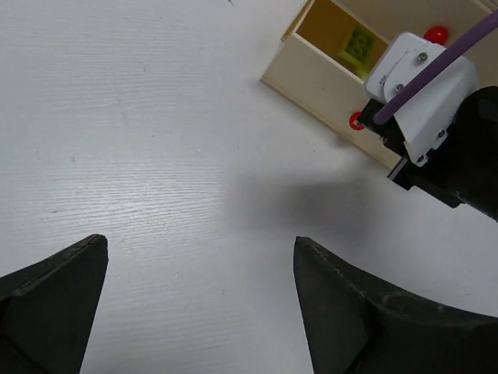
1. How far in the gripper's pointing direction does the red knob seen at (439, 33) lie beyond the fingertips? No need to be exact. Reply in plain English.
That'd be 0.24 m.
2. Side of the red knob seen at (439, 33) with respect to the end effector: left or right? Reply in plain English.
Right, as far as I can tell.
